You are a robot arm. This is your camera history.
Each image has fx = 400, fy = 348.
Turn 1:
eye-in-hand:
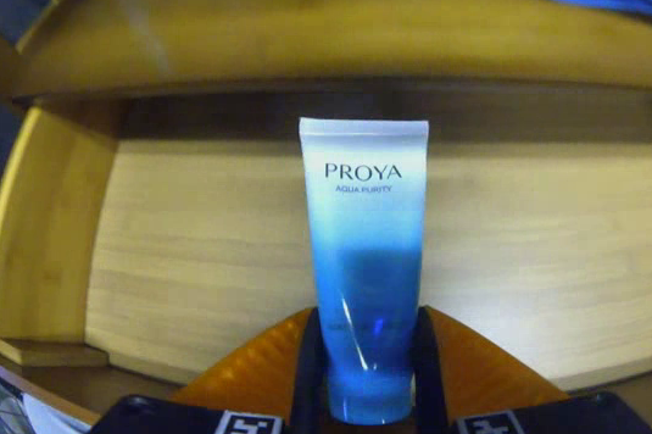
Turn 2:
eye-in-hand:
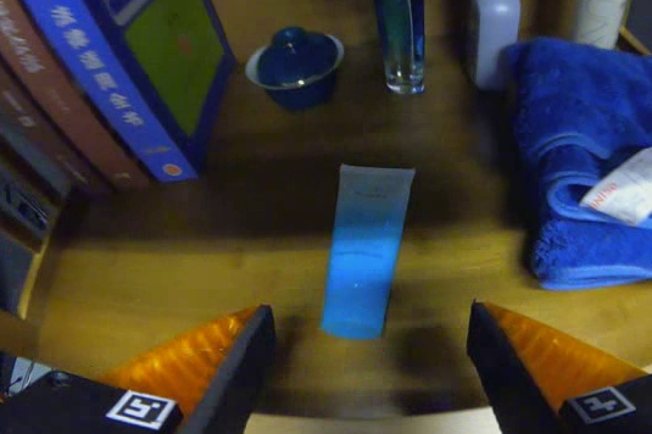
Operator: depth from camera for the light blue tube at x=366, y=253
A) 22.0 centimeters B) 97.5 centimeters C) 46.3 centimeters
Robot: A
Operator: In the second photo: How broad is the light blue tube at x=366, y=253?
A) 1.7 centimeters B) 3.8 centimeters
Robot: B
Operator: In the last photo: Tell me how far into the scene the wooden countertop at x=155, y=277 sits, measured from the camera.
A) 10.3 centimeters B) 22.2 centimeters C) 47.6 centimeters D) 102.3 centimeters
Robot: B
